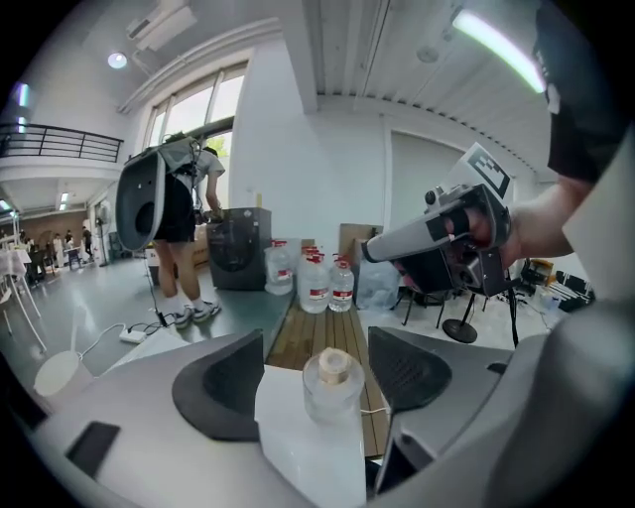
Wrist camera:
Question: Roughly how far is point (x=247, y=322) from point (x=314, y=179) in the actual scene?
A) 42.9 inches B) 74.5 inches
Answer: B)

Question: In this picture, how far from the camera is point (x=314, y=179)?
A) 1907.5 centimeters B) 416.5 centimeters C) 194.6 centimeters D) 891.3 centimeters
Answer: C)

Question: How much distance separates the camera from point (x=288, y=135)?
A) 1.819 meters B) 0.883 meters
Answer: A)

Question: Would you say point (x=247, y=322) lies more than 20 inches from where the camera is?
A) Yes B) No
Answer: A)

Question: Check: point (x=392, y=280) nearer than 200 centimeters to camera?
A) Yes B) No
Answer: A)

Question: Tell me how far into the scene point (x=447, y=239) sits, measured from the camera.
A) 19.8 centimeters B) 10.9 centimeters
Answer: B)

